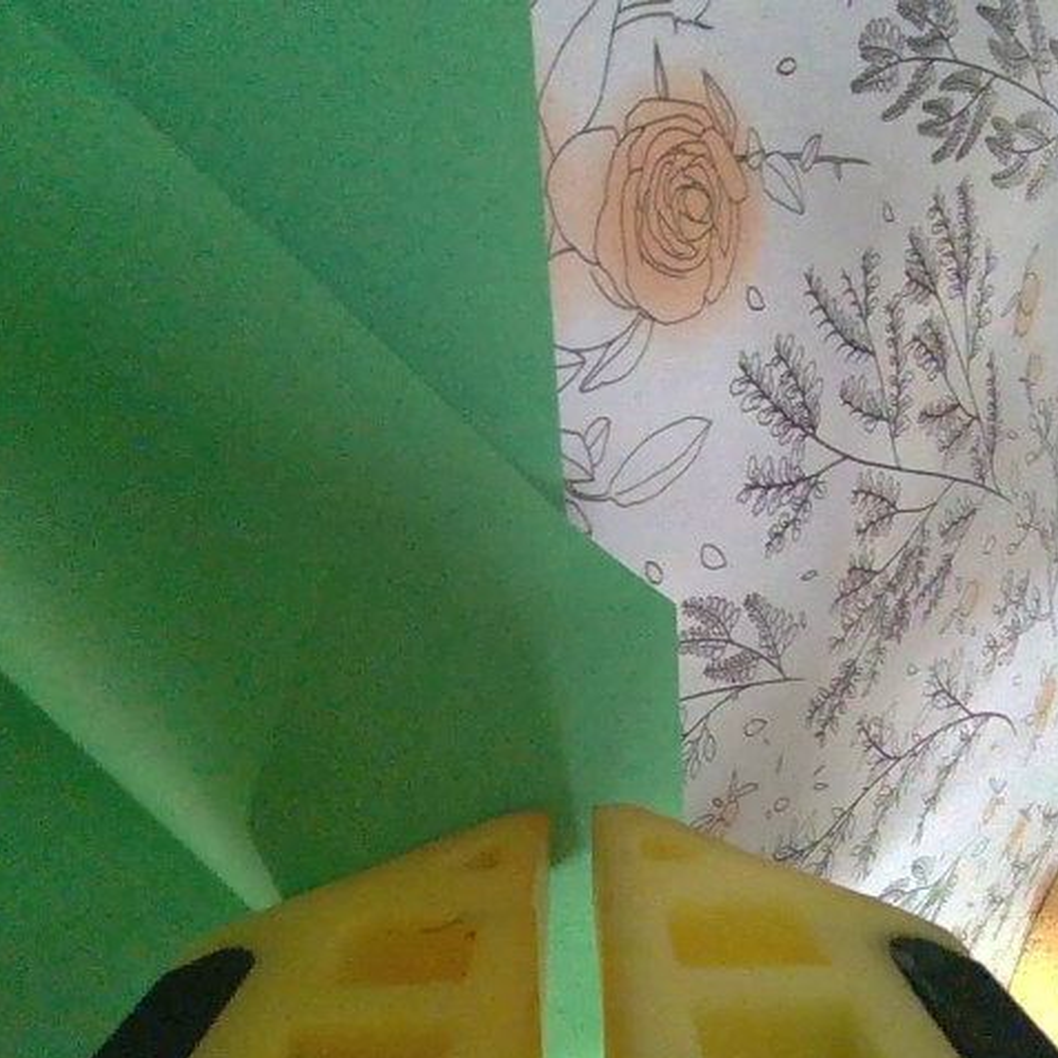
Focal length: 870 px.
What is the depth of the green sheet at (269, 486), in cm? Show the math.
Real size ≈ 3.6 cm
Edges: (52, 718), (392, 355)
Apparent size = sqrt((392 - 52)^2 + (718 - 355)^2) = 497 px
Depth = focal length * real size / apparent size = 870 * 3.6 / 497 = 6.3 cm
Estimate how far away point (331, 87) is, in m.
0.07
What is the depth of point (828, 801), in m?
0.17
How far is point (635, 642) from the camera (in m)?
0.10
